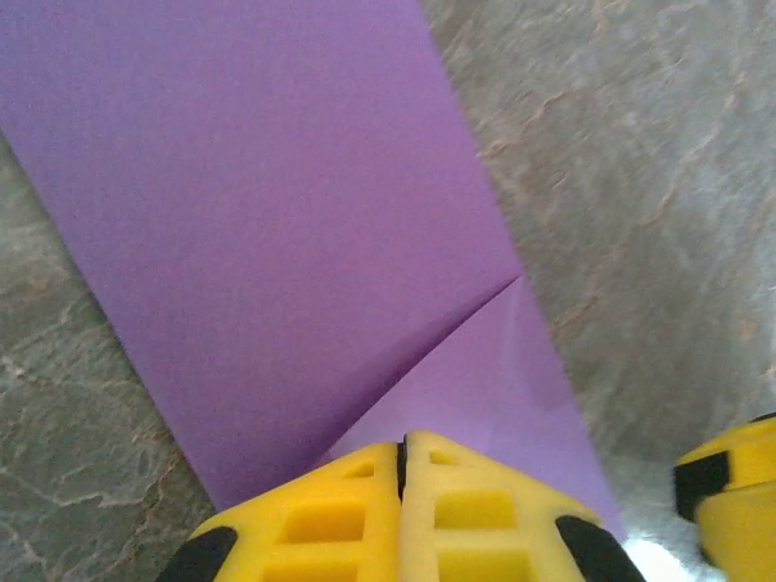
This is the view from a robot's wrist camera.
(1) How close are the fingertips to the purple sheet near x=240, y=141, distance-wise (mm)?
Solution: ~72 millimeters.
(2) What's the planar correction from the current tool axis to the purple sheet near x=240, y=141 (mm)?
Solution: 35 millimeters left, then 52 millimeters up.
